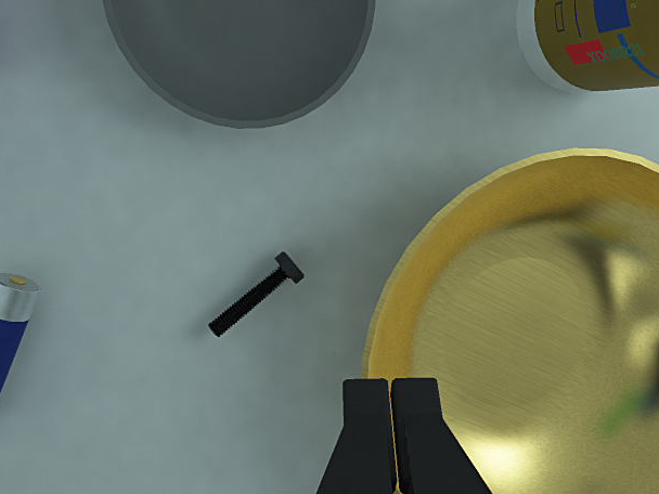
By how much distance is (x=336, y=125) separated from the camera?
26.4cm

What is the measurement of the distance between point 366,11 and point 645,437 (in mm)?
249

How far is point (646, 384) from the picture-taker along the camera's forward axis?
30.8cm

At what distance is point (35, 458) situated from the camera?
26.2cm

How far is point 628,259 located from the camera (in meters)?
0.297

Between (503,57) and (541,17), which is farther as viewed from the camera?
(503,57)

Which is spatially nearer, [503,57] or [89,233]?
[89,233]

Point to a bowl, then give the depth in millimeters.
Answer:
(242, 44), 245 millimeters

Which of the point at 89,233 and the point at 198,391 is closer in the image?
the point at 89,233

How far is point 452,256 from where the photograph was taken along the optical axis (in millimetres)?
280

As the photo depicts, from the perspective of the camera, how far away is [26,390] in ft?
0.839

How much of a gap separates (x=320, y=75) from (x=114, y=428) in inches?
7.10

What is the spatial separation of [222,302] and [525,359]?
0.157m

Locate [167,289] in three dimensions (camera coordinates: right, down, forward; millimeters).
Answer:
(-71, 19, 261)

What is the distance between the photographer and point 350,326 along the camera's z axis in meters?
0.285

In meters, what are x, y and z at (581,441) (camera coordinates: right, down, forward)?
(0.131, 0.101, 0.311)

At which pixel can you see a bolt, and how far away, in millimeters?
(257, 295), 260 millimeters

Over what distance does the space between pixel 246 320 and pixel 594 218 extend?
0.173m

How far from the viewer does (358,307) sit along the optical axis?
0.931ft
